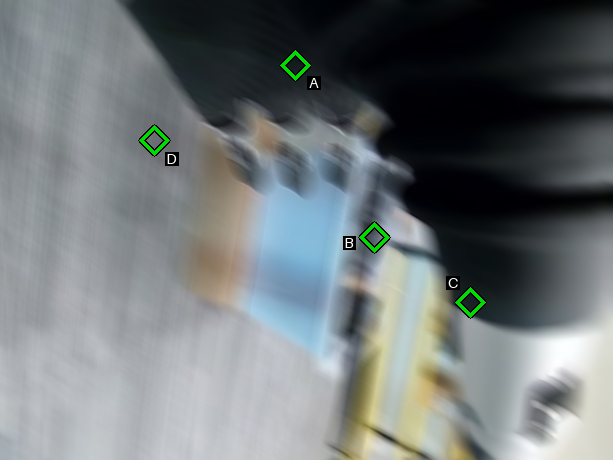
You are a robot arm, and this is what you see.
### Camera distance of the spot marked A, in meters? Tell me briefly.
Close to 0.078 m.

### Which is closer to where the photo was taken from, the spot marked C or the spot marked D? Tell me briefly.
The spot marked C, I think.

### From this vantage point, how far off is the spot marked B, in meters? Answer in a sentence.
It's 0.788 m away.

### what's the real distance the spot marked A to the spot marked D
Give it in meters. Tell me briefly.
About 0.615 m, straight-line.

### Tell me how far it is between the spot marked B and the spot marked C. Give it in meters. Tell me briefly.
Approximately 0.724 m.

